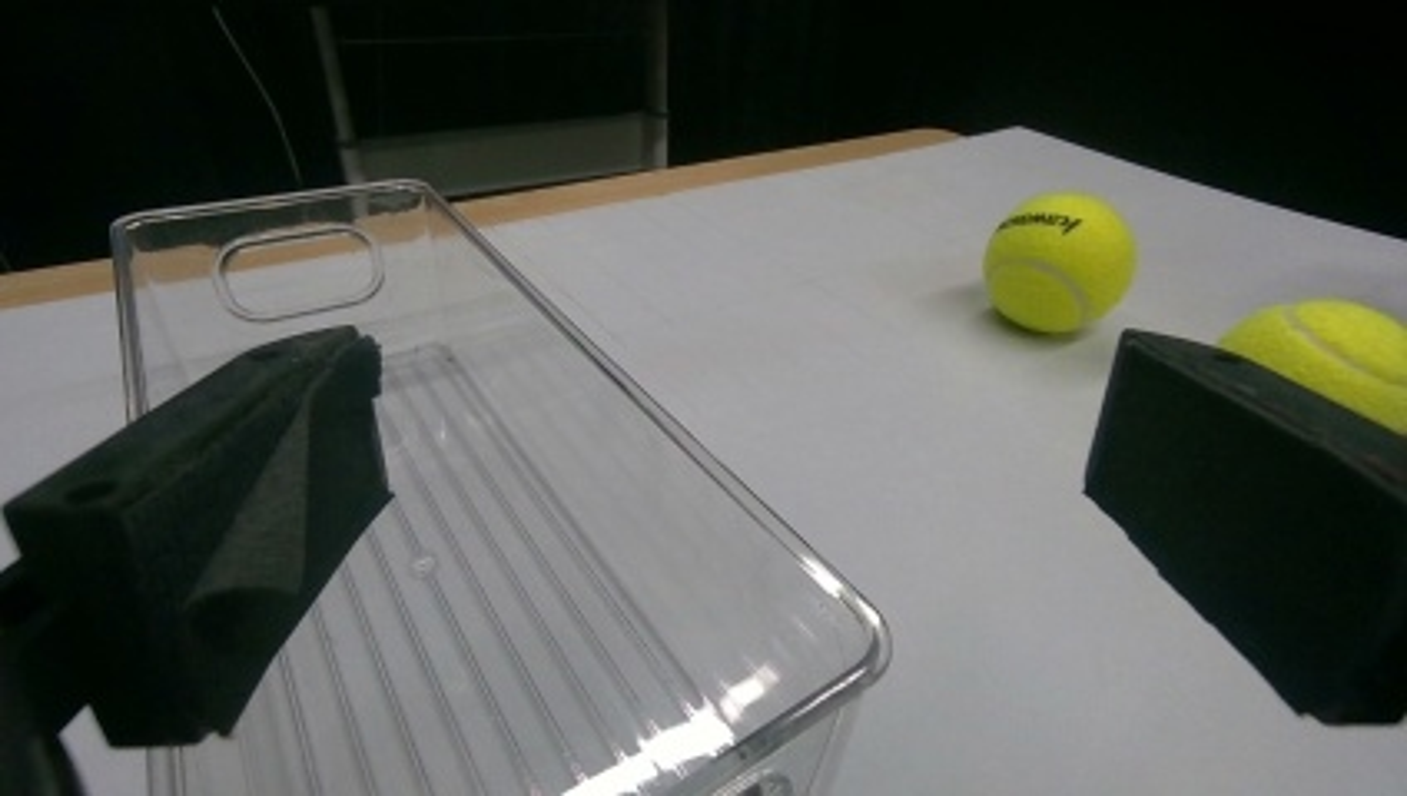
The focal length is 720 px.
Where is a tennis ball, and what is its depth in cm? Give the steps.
Pixel: (1063, 247)
Edge pixels: (1060, 194), (1060, 330)
Size in the image = 330 - 194 = 136 px
Actual size ~ 6.2 cm
Distance from the camera = focal length * actual size / size in the image = 720 * 6.2 / 136 = 32.8 cm
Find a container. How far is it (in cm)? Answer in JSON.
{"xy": [579, 635], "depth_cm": 19.2}
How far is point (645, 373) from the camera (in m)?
0.303
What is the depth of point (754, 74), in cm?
177.8
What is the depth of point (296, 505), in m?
0.069
